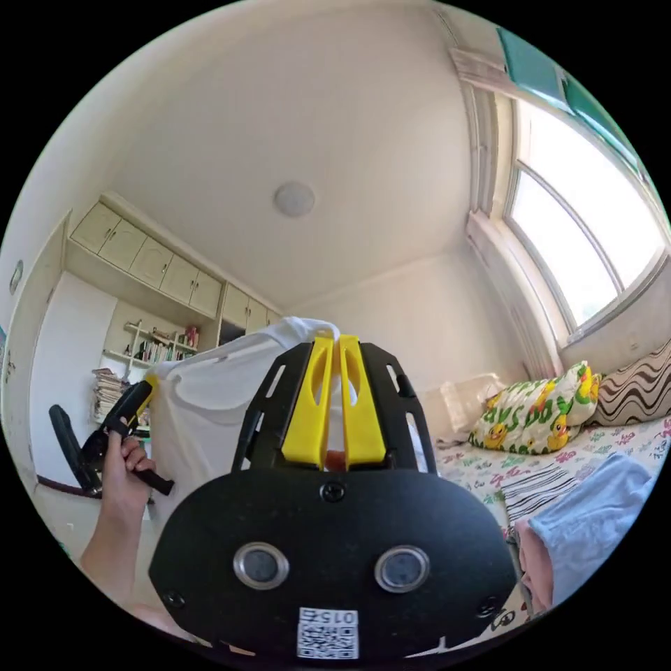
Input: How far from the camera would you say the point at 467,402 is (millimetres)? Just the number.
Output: 2179
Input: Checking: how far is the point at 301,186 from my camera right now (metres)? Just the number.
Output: 1.767
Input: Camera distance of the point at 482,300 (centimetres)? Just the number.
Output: 248.6
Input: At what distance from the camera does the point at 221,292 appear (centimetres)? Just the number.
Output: 279.7
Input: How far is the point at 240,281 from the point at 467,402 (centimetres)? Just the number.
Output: 386.3
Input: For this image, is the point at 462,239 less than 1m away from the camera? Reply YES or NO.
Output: NO
